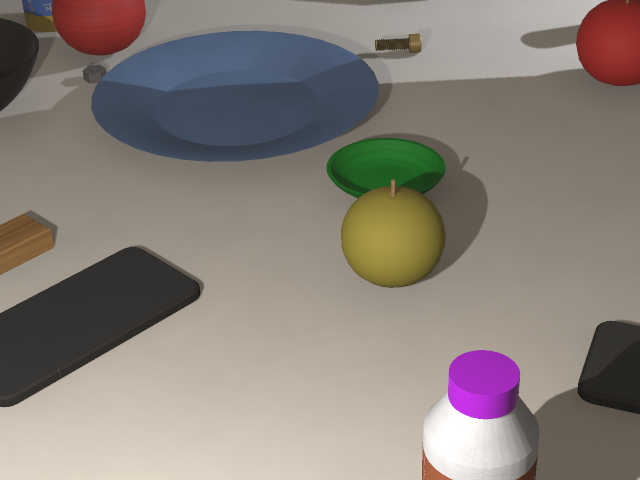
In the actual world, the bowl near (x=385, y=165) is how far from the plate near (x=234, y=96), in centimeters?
15.7

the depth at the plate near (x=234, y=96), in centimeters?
96.3

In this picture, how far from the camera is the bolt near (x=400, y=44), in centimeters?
102.3

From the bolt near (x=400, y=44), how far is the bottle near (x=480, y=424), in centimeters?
55.2

